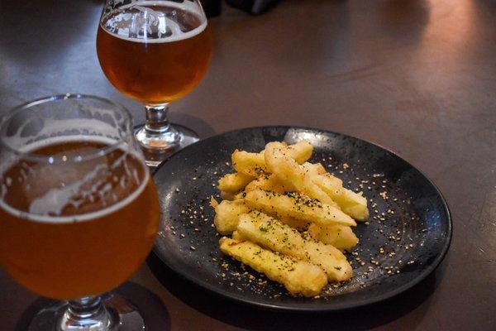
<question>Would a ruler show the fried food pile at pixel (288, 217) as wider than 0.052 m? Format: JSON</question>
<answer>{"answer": true}</answer>
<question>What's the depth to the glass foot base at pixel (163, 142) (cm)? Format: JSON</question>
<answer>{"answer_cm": 89.1}</answer>
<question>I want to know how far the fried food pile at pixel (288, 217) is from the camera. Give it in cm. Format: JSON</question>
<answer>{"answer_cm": 72.4}</answer>
